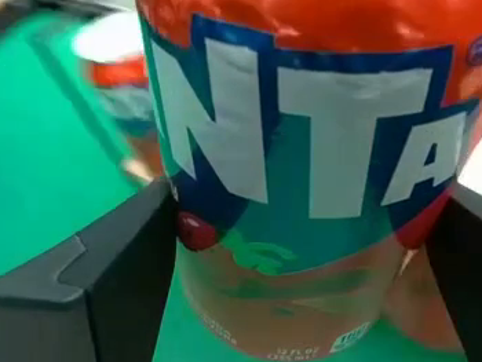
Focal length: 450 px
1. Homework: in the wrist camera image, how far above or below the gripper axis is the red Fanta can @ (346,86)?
Up: 4 centimetres
